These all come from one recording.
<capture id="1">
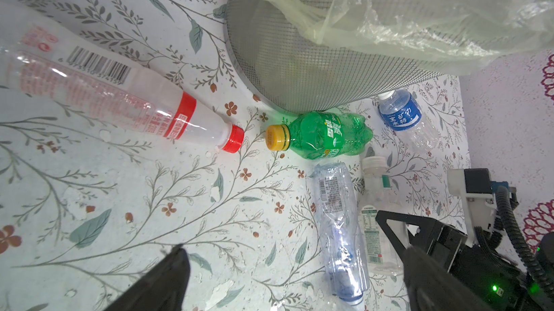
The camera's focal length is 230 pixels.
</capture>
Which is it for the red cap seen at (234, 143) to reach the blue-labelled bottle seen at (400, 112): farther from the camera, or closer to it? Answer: farther
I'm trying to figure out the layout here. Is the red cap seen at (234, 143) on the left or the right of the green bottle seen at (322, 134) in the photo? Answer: left
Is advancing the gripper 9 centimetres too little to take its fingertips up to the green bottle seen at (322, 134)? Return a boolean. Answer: True
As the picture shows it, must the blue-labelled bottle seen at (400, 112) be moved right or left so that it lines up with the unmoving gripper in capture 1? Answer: left
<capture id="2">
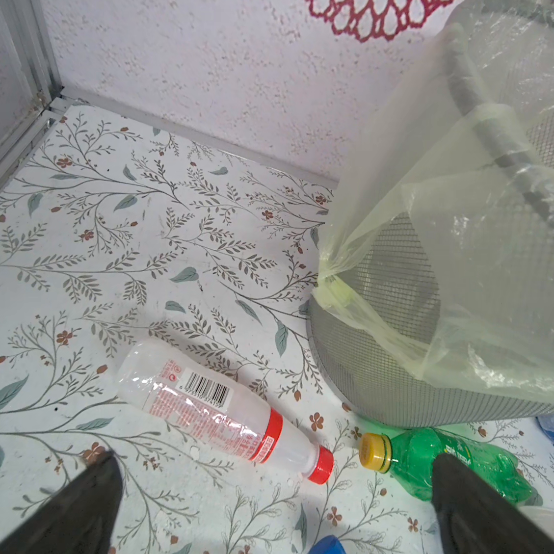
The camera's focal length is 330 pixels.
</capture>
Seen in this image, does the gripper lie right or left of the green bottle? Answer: left
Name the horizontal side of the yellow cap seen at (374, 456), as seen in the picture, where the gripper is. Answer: left
